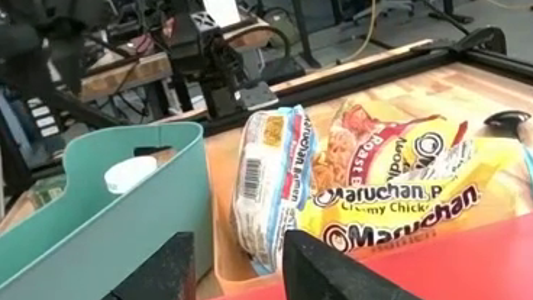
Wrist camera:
Which way is the yellow Maruchan ramen packet at (442, 199) from the gripper, left or right?
=> Right.
In the approach direction, what's the distance between the fingertips and the yellow Maruchan ramen packet at (442, 199), in cm?
=> 14.6 cm.
